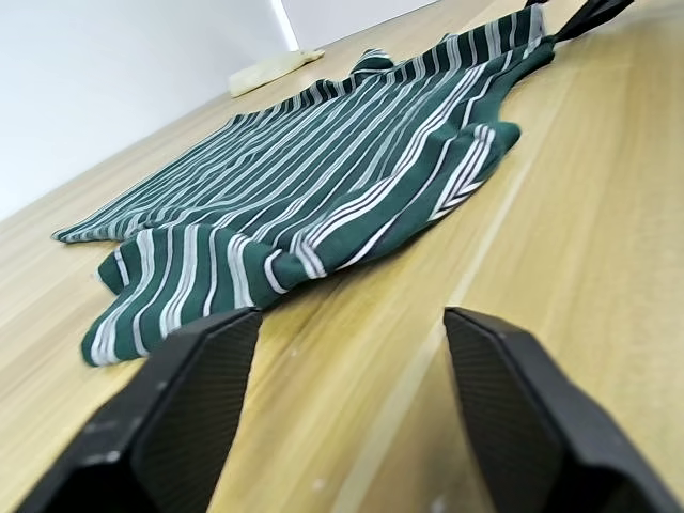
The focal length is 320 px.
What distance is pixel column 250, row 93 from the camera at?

682 mm from the camera.

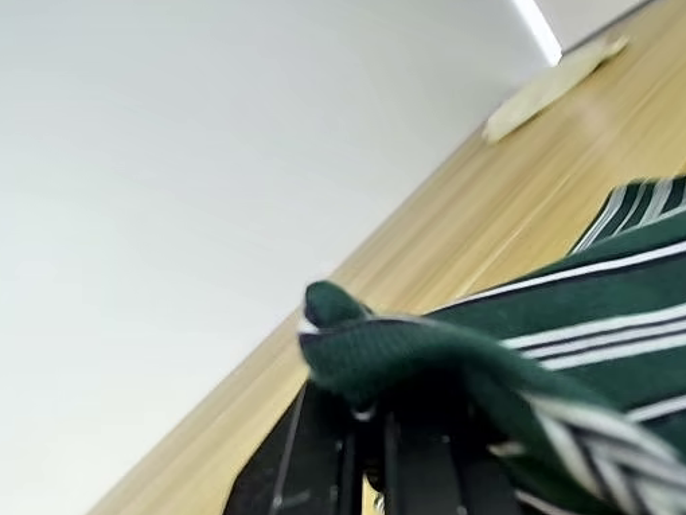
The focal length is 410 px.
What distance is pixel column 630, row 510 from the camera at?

65 mm from the camera.

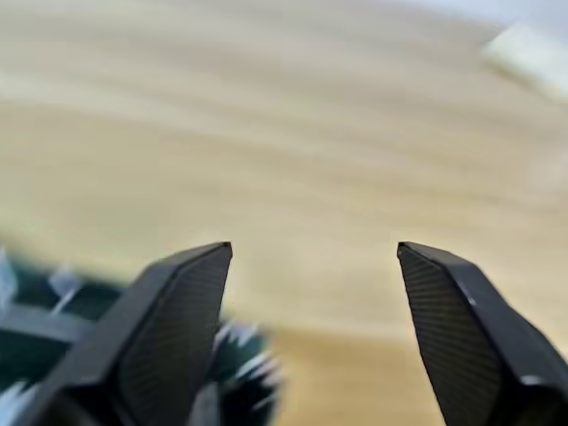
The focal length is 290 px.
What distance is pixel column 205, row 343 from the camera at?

82 mm from the camera.

